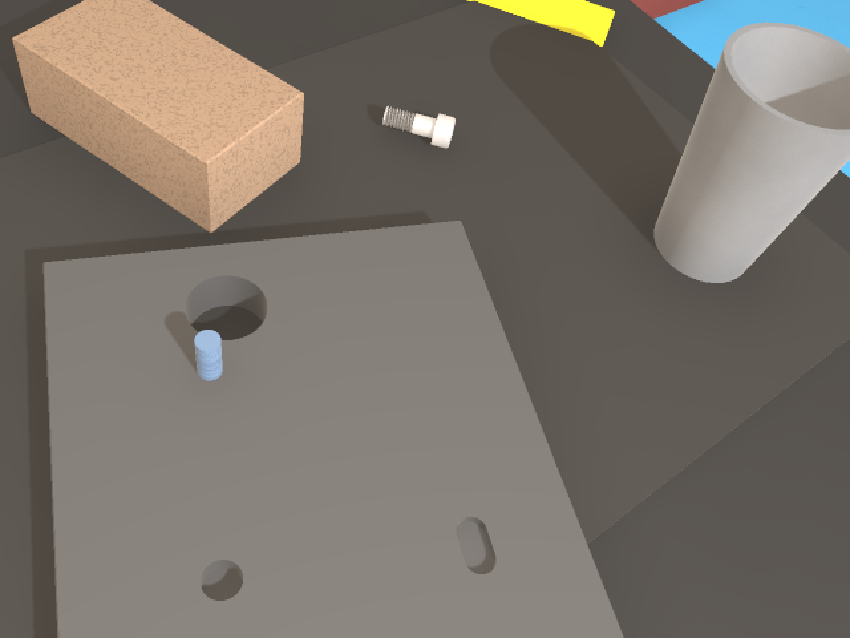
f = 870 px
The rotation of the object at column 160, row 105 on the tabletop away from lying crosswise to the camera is 34°.
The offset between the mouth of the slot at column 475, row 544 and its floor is 0.4 cm.
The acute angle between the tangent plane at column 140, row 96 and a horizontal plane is 0°.
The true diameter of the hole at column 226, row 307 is 3.1 cm.
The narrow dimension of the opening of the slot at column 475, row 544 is 1.1 cm.
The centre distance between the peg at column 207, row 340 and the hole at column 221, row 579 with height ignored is 7.8 cm.
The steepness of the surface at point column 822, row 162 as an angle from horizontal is 84°.
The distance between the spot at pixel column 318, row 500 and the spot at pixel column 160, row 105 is 17.9 cm.
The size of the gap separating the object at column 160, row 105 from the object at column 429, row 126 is 4.7 cm.
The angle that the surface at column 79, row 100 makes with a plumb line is 0°.
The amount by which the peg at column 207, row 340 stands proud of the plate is 1.9 cm.
